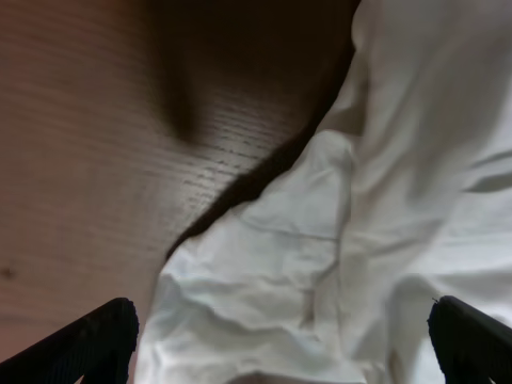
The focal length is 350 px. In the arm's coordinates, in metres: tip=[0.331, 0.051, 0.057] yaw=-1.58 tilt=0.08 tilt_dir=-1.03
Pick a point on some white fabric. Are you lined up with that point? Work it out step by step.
White fabric: at (418, 211)
Spot straight below the gripper: (274, 227)
Error right in the image ≈ 0.047 m
Error up in the image ≈ 0.017 m
Image right, in the arm's axes = (cos(yaw), sin(yaw)) = (cos(-1.58), sin(-1.58)) = (-0.009, -1.000)
Image up, in the arm's axes = (-sin(yaw), cos(yaw)) = (1.000, -0.009)
Move = error right * image right + error up * image up = 0.047 * (-0.009, -1.000) + 0.017 * (1.000, -0.009) = (0.017, -0.047) m
Target = tip + move = (0.331, 0.051) + (0.017, -0.047) = (0.348, 0.004) m
Length of the move = sqrt(0.017^2 + (-0.047)^2) = 0.050 m
Lined up (within 0.02 m)? 0.050 >= 0.02, so no
